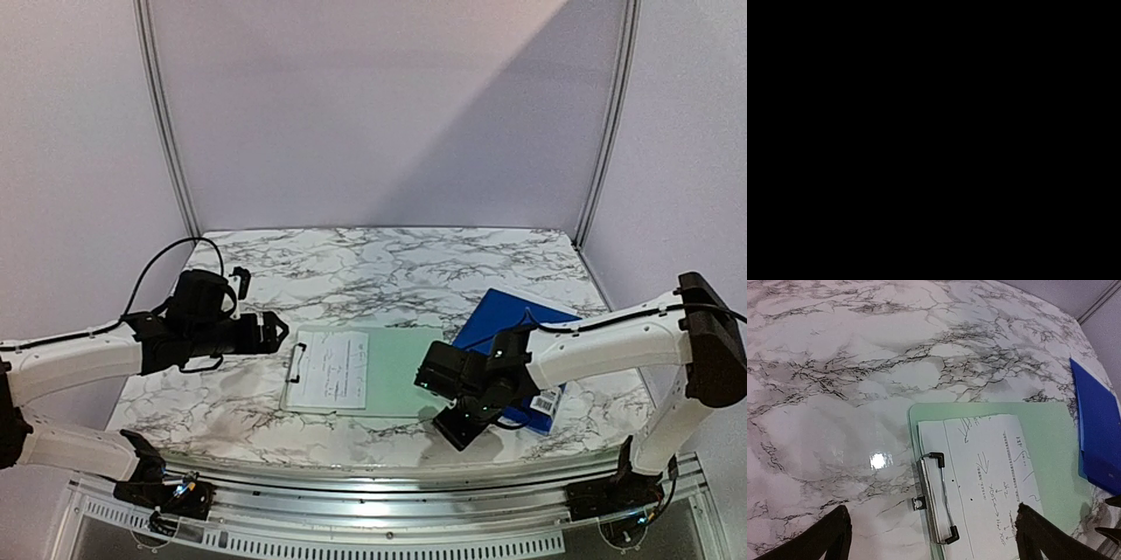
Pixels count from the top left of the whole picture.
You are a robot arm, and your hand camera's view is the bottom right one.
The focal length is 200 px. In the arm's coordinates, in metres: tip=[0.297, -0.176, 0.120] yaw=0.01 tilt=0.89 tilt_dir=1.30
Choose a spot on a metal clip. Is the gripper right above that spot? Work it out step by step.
Metal clip: at (937, 500)
Going straight down, the gripper lands at: (900, 509)
Offset right in the picture ≈ 0.038 m
Offset up in the picture ≈ 0.010 m
Picture right, in the arm's axes = (cos(yaw), sin(yaw)) = (cos(0.01), sin(0.01)) = (1.000, 0.010)
Picture up, in the arm's axes = (-sin(yaw), cos(yaw)) = (-0.010, 1.000)
Move = offset right * picture right + offset up * picture up = 0.038 * (1.000, 0.010) + 0.010 * (-0.010, 1.000) = (0.038, 0.010) m
New position = tip + move = (0.297, -0.176) + (0.038, 0.010) = (0.335, -0.166) m
Distance to move = sqrt(0.038^2 + 0.010^2) = 0.039 m
Lined up (within 0.02 m)? 0.039 >= 0.02, so no
